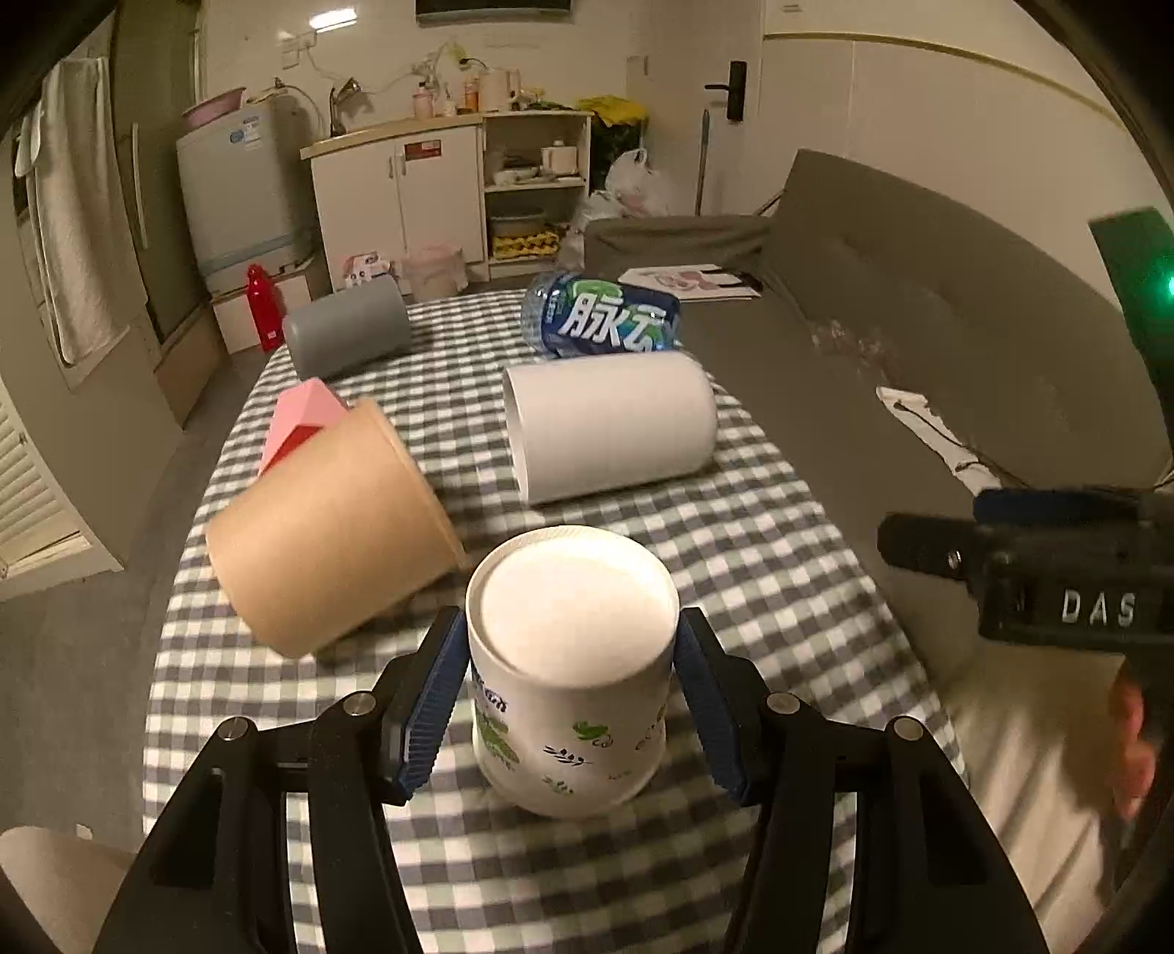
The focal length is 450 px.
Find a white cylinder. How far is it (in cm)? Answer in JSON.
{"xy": [613, 426], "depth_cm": 20.1}
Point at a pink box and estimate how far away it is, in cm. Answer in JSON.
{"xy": [298, 423], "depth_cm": 17.9}
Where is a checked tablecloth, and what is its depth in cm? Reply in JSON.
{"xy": [734, 544], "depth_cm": 21.6}
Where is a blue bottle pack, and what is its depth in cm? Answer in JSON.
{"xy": [602, 316], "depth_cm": 29.2}
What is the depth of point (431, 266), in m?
1.471
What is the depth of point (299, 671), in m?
0.165
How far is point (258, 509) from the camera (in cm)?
13.3
